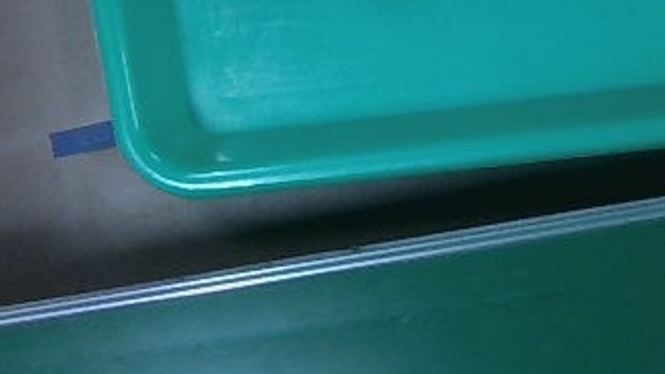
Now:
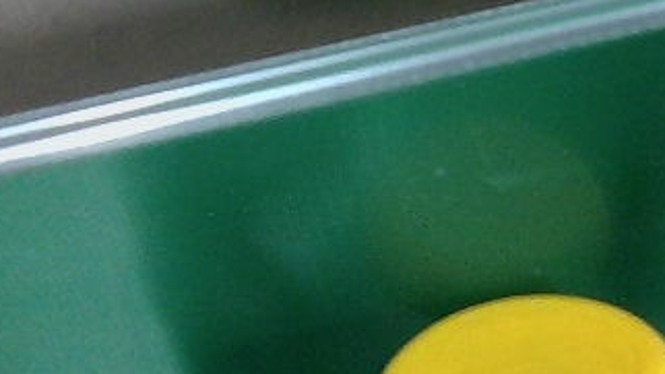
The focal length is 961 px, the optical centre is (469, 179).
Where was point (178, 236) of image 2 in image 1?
[158, 346]
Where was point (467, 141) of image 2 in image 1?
[273, 316]
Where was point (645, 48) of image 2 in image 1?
[343, 284]
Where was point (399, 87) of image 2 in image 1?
[247, 293]
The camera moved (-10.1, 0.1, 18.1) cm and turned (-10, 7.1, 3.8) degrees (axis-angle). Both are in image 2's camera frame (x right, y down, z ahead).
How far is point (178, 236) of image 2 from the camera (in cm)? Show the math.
Same point in image 1: (158, 346)
Lens distortion: small
With the camera's turn undone = (158, 346) rotated by (10, -7.1, -3.8) degrees = (34, 205)
Parallax in x = 34 − 178 = -144 px
Pixels from centre = 34 − 469 = -435 px
Depth = (focal length × move right − pixels from centre × move ahead) ÷ parallax = (961 × (-10.1) − (-435) × 18.1) ÷ (-144) = (-9706.1 − (-7873.5)) ÷ (-144) = -1832.6 ÷ (-144) = 12.7 cm
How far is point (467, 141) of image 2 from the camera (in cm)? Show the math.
Same point in image 1: (273, 316)
Lens distortion: small
With the camera's turn undone = (273, 316) rotated by (10, -7.1, -3.8) degrees = (152, 166)
Parallax in x = 152 − 467 = -315 px
Pixels from centre = 152 − 469 = -317 px
Depth = (focal length × move right − pixels from centre × move ahead) ÷ parallax = (961 × (-10.1) − (-317) × 18.1) ÷ (-315) = (-9706.1 − (-5737.7)) ÷ (-315) = -3968.4 ÷ (-315) = 12.6 cm
